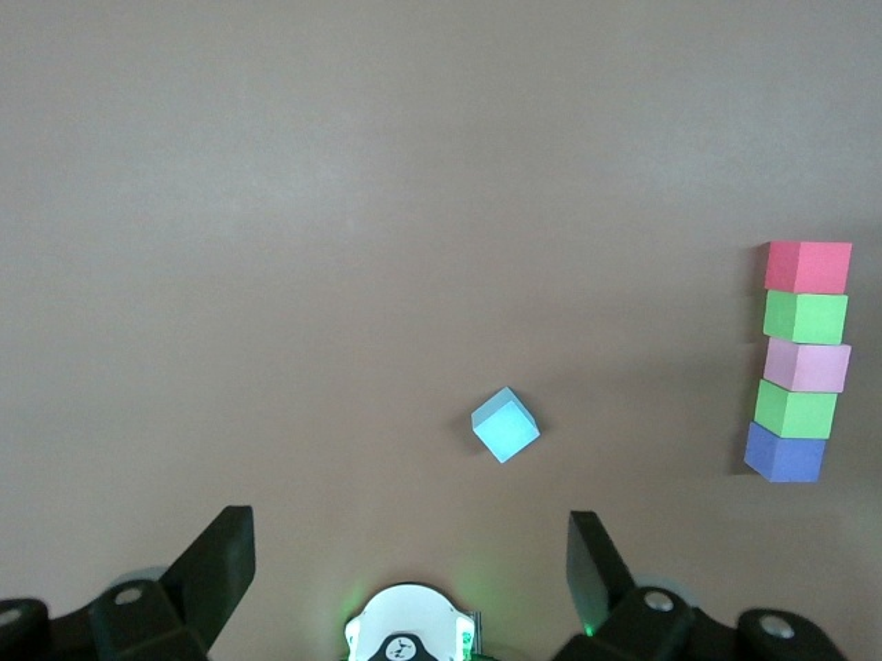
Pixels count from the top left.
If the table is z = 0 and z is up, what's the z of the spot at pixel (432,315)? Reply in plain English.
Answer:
Its height is 0mm.
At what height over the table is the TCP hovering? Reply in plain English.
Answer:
I'd estimate 533mm.
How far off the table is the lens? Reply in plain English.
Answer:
It's 683mm up.
